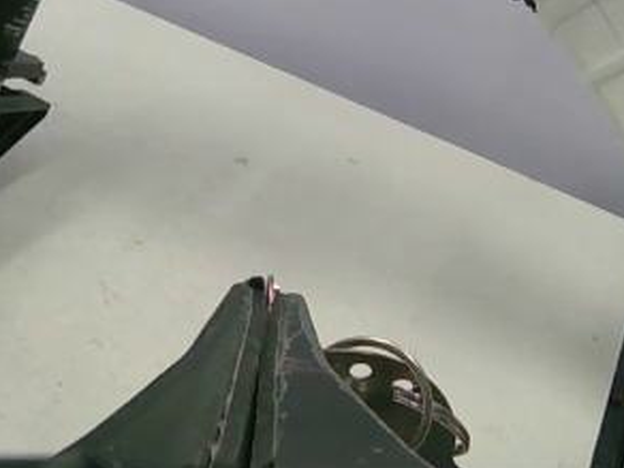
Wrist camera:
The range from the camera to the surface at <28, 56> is 49.9 centimetres.
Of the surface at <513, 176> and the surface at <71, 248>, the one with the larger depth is the surface at <513, 176>.
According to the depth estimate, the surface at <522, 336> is 57.8 centimetres from the camera.
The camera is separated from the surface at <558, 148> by 79.9 centimetres.
